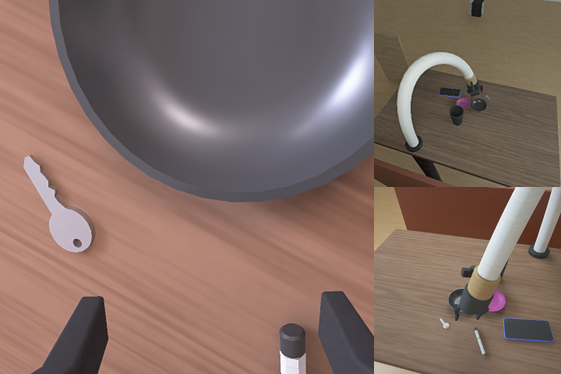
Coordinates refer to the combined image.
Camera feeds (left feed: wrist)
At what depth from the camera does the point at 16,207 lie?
175 millimetres

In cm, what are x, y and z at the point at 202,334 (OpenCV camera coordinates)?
(0.6, 5.9, 16.7)

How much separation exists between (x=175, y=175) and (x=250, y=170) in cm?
2.2

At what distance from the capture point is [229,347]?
165mm

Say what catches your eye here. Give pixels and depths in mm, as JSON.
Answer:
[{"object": "key", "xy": [63, 215], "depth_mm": 164}, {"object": "bowl", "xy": [249, 85], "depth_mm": 123}]

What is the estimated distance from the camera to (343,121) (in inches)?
4.32

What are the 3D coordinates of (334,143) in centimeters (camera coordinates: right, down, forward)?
(3.9, -1.2, 10.9)

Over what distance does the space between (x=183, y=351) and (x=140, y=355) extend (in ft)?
0.071

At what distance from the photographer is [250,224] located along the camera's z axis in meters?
0.143

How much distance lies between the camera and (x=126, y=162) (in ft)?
0.493

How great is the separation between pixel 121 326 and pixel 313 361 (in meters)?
0.080

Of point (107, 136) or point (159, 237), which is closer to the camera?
point (107, 136)

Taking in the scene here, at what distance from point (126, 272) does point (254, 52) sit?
98mm

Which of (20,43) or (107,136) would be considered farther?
(20,43)

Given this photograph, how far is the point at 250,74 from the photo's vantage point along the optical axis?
0.399ft

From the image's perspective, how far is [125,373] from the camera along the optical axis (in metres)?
0.189

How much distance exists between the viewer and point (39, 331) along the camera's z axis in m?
0.197

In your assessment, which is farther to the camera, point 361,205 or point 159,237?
point 159,237
